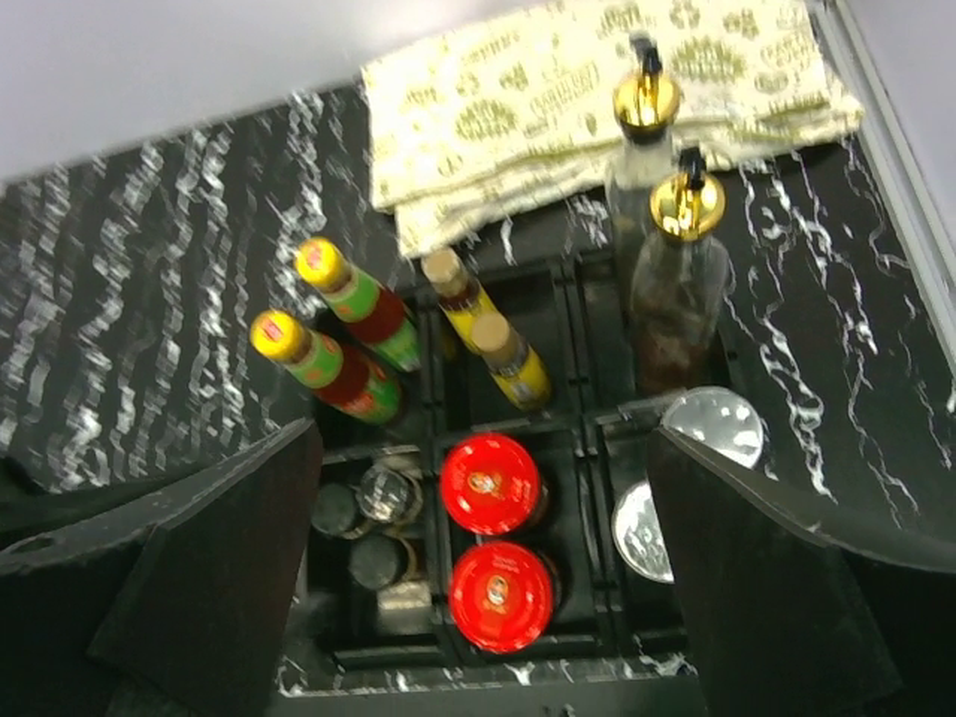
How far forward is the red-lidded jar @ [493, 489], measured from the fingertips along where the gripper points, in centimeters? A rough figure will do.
10 centimeters along the approach axis.
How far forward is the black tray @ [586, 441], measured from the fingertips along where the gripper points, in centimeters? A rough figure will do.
16 centimeters along the approach axis.
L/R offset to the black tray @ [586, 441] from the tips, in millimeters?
About 79 millimeters to the right, I think.
